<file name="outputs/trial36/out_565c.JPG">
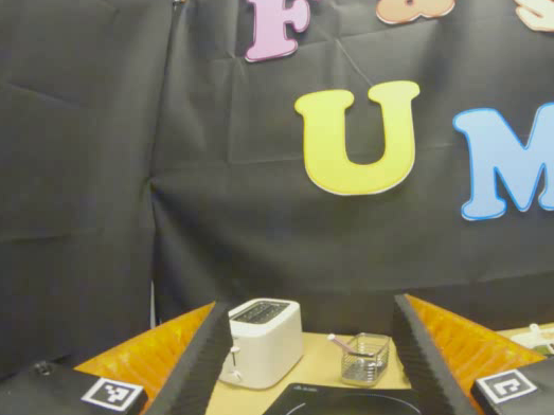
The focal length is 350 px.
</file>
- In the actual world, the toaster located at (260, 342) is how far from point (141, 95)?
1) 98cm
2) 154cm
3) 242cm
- 1)
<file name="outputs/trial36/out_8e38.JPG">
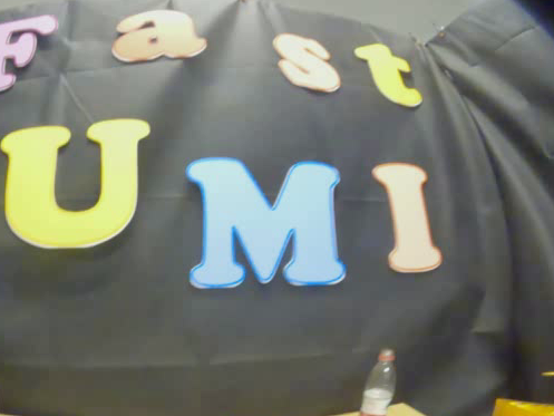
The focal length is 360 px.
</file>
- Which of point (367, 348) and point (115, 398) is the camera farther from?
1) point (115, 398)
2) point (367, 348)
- 2)
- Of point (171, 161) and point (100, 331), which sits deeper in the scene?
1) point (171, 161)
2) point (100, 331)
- 1)
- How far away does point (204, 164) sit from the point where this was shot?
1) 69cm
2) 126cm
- 1)
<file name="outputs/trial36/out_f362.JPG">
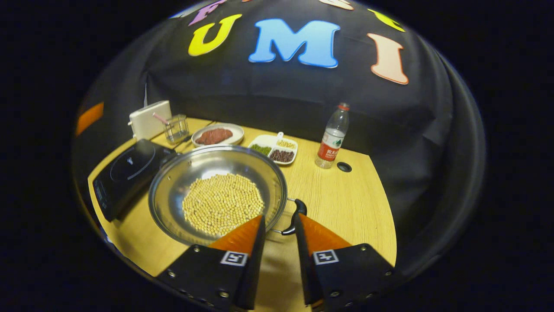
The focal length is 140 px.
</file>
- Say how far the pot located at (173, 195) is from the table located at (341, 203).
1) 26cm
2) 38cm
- 2)
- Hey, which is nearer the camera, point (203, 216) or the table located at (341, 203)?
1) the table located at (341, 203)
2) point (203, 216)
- 2)
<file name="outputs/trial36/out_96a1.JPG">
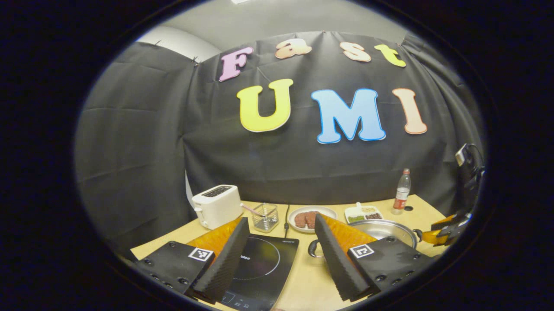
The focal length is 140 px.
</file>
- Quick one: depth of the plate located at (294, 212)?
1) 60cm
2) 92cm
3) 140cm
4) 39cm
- 1)
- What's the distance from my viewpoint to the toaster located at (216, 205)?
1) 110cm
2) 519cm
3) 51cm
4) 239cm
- 3)
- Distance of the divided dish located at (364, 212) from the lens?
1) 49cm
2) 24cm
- 1)
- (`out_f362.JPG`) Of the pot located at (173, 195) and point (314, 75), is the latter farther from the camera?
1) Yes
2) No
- 1)
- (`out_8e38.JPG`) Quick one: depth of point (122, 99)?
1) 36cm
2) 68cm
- 2)
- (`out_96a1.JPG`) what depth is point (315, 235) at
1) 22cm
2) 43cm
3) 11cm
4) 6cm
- 2)
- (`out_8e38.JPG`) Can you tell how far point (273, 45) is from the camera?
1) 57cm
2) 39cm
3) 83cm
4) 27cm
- 3)
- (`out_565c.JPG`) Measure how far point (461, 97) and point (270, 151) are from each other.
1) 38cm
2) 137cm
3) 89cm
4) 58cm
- 4)
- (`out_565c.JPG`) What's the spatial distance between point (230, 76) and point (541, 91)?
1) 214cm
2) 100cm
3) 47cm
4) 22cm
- 2)
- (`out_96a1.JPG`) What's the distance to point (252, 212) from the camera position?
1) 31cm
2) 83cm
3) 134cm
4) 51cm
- 4)
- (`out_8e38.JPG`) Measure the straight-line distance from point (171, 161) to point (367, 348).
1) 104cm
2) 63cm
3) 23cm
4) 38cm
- 2)
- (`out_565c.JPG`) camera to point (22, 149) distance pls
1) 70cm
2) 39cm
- 1)
